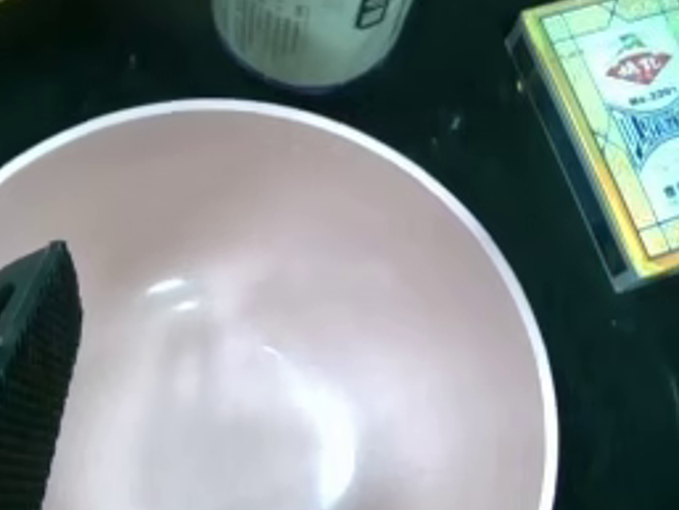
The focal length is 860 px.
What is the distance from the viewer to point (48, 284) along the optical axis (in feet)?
0.337

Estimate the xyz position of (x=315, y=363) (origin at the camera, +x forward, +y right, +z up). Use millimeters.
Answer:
(249, -7, -32)

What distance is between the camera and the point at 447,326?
21.9 cm

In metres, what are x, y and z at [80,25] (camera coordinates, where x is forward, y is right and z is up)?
(0.280, -0.085, 0.075)

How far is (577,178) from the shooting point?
281 millimetres

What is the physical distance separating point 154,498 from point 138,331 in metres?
0.047

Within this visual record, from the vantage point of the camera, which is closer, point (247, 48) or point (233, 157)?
point (233, 157)

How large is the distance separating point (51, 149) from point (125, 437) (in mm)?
88

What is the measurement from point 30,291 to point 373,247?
0.445 feet

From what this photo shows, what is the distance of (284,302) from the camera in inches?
9.77

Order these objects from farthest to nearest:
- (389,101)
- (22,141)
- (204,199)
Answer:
(389,101), (22,141), (204,199)

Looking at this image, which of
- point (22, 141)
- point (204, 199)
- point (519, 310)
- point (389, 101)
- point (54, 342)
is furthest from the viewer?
point (389, 101)

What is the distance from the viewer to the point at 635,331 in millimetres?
276

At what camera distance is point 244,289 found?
9.76 inches

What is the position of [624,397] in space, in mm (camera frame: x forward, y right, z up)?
(269, 90, -45)

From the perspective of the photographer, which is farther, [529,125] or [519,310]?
[529,125]

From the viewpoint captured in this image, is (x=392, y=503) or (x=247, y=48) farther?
(x=247, y=48)

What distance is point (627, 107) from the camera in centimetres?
27.9

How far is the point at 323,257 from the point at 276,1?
72 mm

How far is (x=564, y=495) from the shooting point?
0.256 m

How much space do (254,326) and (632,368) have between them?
0.397 feet

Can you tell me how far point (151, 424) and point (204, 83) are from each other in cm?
11.2

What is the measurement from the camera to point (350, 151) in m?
0.206
